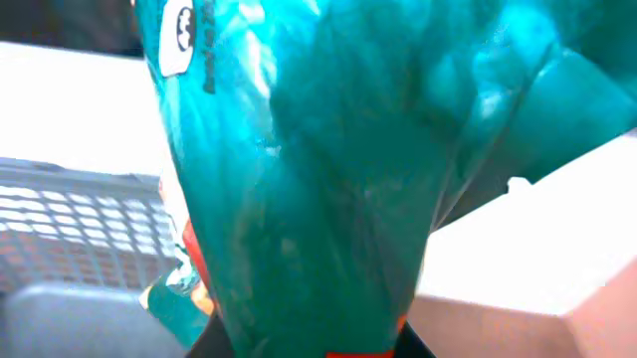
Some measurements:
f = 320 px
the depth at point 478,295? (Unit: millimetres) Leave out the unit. 646
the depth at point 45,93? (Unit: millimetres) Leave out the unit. 441
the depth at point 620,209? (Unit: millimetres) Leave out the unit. 484
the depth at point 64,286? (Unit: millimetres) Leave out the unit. 533
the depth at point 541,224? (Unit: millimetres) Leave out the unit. 516
